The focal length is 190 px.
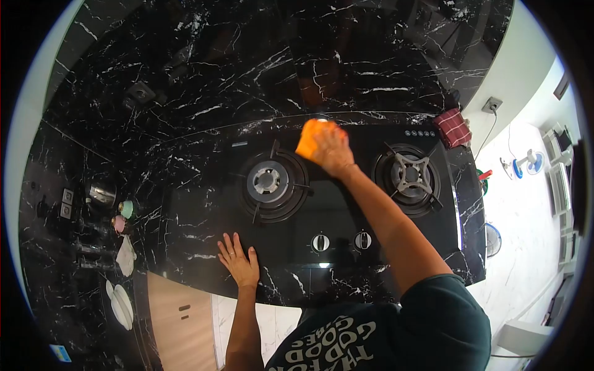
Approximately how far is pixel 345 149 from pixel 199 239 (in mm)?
543

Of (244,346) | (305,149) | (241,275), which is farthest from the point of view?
(305,149)

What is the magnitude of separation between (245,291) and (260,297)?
0.071m

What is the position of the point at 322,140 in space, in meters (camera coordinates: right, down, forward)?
(0.077, -0.138, 0.541)

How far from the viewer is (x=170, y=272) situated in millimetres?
547

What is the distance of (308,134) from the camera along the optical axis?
21.91 inches

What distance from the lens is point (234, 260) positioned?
0.481 m

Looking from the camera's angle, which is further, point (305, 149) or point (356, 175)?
point (305, 149)

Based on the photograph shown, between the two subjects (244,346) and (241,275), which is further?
(241,275)

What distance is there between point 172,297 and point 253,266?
84.8 centimetres

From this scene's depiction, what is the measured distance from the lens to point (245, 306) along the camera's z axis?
1.256 feet

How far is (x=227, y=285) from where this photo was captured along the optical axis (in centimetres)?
50.5

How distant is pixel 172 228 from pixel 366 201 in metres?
0.659

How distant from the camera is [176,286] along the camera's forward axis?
2.881 ft

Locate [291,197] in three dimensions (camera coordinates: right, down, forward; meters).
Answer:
(-0.012, 0.027, 0.532)

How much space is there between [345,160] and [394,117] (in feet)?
0.892

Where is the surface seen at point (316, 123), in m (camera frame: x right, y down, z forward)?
(0.064, -0.200, 0.571)

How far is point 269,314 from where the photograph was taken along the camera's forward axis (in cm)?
121.2

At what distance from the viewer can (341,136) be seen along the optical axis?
1.787ft

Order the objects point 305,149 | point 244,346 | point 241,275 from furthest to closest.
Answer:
point 305,149 > point 241,275 > point 244,346

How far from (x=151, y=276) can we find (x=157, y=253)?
314mm

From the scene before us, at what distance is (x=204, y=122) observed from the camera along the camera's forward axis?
69.1 centimetres
